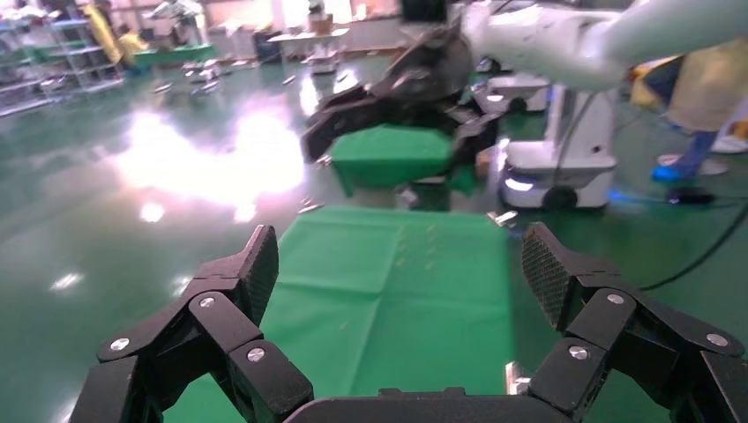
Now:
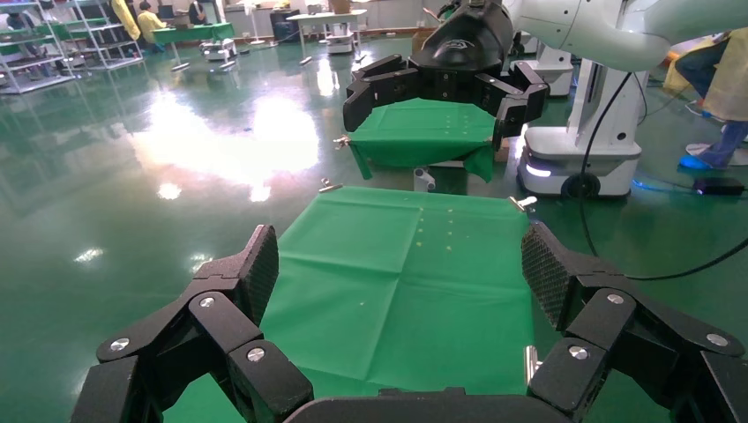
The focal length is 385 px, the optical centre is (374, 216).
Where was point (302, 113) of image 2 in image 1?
[285, 132]
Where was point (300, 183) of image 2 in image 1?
[283, 203]
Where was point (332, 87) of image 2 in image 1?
[314, 106]
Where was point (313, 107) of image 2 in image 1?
[296, 126]
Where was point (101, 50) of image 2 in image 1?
[80, 73]
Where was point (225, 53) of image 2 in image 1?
[207, 74]
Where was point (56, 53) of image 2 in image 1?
[32, 77]
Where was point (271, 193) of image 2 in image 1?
[254, 214]
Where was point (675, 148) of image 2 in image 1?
[648, 159]
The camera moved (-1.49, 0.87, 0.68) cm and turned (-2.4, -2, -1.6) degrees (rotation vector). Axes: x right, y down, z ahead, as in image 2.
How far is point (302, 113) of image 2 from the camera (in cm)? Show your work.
Same point in image 1: (285, 132)
Lens distortion: small
Without the rotation = (285, 132) rotated by (2.4, 2, 1.6) degrees = (301, 113)
Disparity in x = 301 - 302 = -1 px, too small to triangulate
Estimated depth ≈ 375.9 cm
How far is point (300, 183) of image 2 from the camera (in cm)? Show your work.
Same point in image 1: (283, 203)
Lens distortion: small
Without the rotation = (283, 203) rotated by (2.4, 2, 1.6) degrees = (297, 185)
Disparity in x = 297 - 300 = -3 px, too small to triangulate
Estimated depth ≈ 259.1 cm
